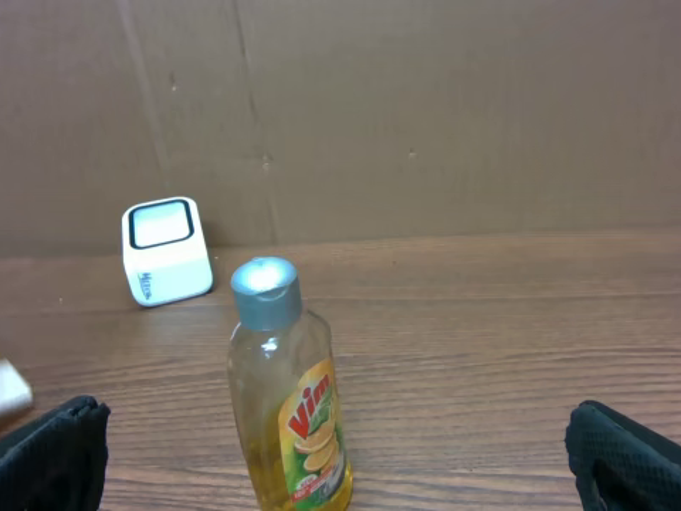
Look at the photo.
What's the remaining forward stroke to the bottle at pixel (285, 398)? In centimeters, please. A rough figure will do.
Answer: 10 cm more.
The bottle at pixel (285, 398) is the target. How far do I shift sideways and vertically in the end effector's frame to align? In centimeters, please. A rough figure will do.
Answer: Go 3 cm left and 9 cm down.
